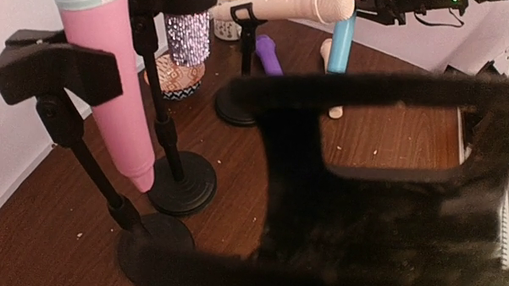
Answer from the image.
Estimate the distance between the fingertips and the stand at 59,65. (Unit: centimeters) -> 13.5
